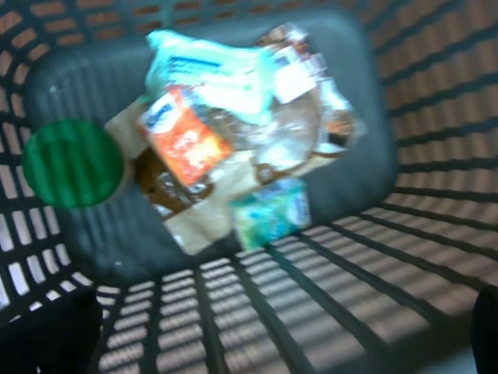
With the photo rotated by one half turn, is the orange packet at <192, 149> to the right or left of the green round lid?
Left.
If a scanner read the photo column by column starting from the right, which would it reach first: the teal packet at <270, 212> or the orange packet at <192, 149>?
The teal packet.
Turn this picture through a half turn: is the green round lid then on the right or left of it?
Right.
With scissors working up from the picture's bottom, which of the orange packet at <192, 149> or the teal packet at <270, 212> do they reach first?
The teal packet.
